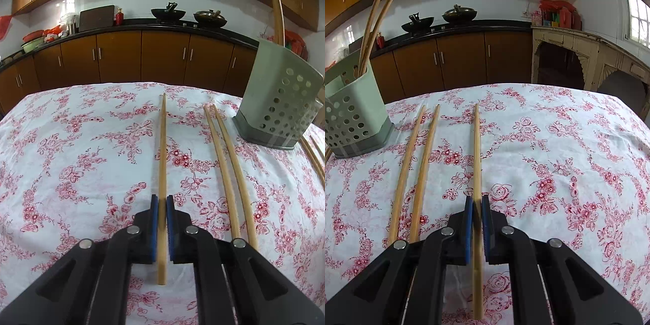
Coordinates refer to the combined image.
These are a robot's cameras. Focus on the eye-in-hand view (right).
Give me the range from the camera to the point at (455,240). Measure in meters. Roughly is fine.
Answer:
0.08 meters.
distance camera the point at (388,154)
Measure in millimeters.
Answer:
171 millimeters.
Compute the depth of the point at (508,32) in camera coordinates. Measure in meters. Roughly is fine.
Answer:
0.89 meters.
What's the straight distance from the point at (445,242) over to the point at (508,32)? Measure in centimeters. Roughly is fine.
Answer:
137 centimeters.
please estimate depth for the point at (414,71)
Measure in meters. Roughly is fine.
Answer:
1.02 meters.
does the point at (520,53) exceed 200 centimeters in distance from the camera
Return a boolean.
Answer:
False
